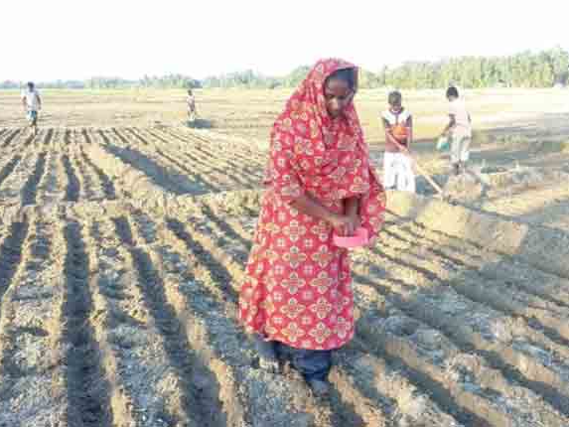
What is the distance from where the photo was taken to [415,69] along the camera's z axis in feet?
250

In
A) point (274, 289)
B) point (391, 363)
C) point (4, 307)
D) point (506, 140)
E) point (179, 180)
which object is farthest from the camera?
point (506, 140)

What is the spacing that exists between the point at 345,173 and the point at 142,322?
1.80 m

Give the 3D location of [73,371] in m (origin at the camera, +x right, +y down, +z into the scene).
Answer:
(-1.09, 0.82, 2.94)

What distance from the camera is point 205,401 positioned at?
2677mm

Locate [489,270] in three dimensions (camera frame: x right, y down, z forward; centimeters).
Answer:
(164, 46, 448)

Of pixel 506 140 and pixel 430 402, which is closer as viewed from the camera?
pixel 430 402

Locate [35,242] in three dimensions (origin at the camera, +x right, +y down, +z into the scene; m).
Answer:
(-2.33, 0.27, 5.31)

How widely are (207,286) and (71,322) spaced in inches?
39.3

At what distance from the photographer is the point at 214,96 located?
54537 millimetres

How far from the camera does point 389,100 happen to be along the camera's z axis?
6393mm

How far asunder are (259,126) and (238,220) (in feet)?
50.9

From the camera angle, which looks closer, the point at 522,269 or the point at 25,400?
the point at 25,400

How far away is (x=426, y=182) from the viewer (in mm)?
8462

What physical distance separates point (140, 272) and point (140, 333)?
1.21m

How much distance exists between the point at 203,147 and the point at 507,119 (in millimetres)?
13021

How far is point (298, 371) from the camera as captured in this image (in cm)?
288

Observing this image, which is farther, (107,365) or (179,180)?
(179,180)

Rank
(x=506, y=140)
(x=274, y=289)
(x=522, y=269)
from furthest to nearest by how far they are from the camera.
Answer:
(x=506, y=140), (x=522, y=269), (x=274, y=289)

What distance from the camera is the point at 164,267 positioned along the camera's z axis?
4.55 metres

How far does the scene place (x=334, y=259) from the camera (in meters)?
2.55

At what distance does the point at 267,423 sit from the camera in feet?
8.18

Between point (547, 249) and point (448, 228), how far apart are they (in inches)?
45.2
